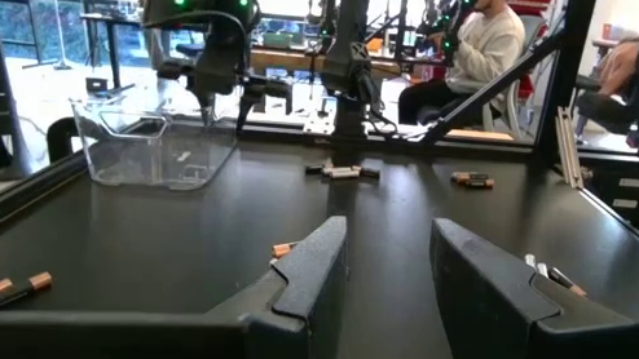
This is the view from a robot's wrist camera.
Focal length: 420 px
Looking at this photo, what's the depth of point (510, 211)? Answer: That's 607 mm.
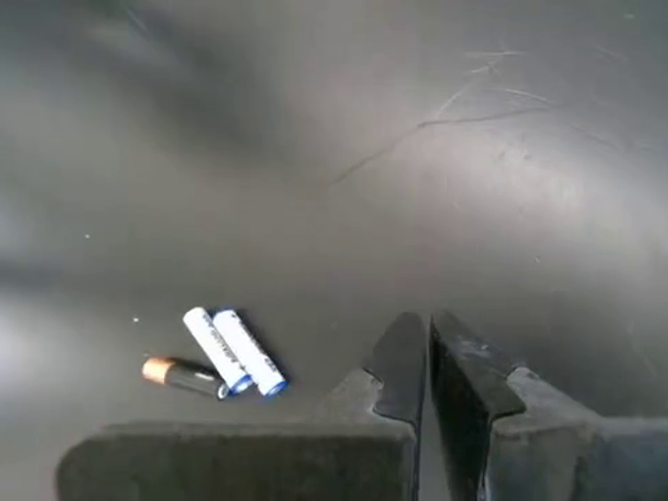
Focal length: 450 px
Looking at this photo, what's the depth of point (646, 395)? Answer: That's 137 mm.
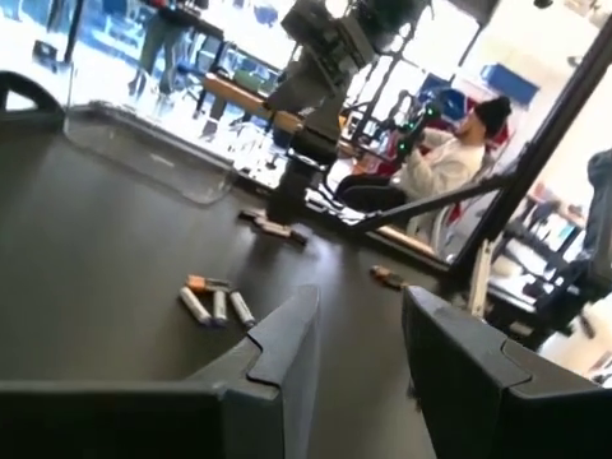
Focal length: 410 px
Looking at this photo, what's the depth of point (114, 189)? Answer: That's 563 mm.
